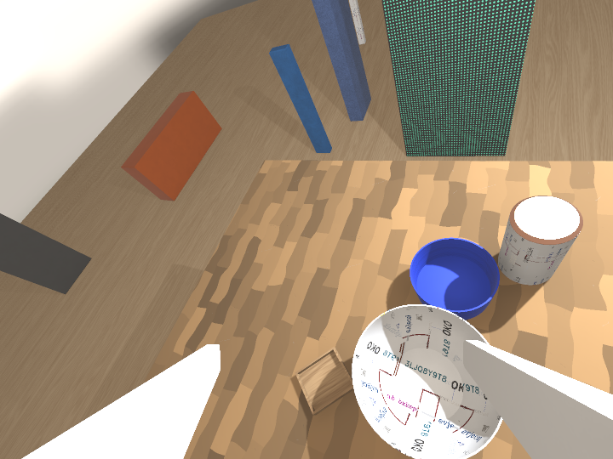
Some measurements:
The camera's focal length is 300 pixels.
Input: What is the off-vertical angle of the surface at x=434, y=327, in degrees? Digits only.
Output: 27
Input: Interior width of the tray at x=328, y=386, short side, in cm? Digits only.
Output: 6
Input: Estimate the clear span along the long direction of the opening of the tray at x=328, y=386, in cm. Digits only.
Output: 7
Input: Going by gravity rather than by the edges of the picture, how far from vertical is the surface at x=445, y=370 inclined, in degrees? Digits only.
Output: 90
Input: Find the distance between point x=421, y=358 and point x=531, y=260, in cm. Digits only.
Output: 19
